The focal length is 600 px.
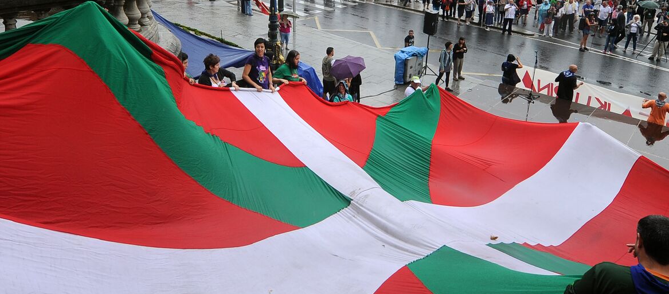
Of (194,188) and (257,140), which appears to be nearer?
(194,188)

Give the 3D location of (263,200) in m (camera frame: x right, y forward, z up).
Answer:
(-0.62, 5.17, -0.46)

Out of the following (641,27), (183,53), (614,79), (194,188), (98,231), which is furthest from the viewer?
(641,27)

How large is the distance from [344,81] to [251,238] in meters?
9.15

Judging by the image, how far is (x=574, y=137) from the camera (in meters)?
7.03

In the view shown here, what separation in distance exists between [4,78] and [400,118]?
4.66 metres

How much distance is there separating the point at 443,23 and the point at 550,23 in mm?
4620

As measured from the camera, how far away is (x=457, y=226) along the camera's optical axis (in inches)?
209

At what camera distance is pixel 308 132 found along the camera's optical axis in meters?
6.73

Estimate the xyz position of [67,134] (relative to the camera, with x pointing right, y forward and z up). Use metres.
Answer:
(-2.00, 4.45, 0.09)

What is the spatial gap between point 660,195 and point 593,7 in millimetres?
20860

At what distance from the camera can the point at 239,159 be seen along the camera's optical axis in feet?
18.6

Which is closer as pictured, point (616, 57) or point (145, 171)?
point (145, 171)

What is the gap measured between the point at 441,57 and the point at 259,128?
1133 centimetres

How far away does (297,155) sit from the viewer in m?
6.13

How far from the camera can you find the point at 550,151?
7.04 metres

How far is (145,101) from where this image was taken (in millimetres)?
5146

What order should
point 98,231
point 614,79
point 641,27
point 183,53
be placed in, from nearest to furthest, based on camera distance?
point 98,231
point 183,53
point 614,79
point 641,27

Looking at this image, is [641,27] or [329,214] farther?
[641,27]

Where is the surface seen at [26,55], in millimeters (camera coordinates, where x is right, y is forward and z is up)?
(-2581, 4970, 763)

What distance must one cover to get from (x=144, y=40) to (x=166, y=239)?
2465mm

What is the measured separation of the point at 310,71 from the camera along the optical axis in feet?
38.1

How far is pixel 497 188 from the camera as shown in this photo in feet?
21.3
